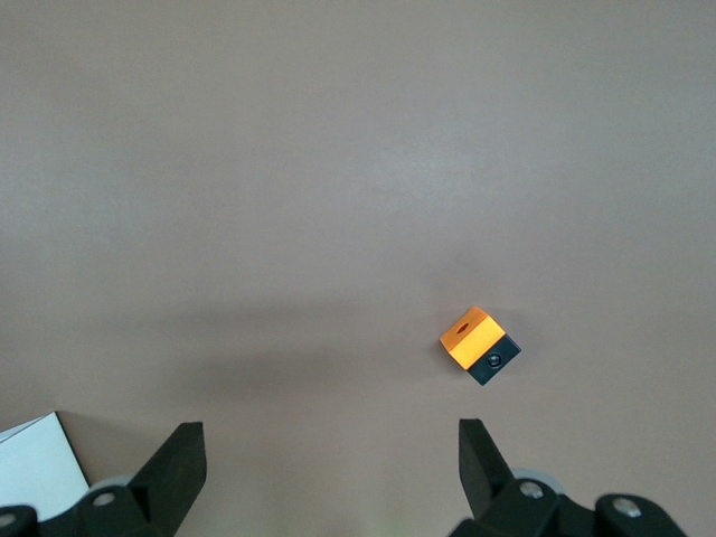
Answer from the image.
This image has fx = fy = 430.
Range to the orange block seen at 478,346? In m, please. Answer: 0.56 metres
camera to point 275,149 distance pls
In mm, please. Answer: 607 millimetres
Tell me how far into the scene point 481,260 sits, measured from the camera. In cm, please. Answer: 62 centimetres
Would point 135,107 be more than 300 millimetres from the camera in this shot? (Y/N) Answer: Y
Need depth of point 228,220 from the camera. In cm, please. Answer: 62 centimetres
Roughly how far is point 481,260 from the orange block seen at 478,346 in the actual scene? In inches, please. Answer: 5 inches
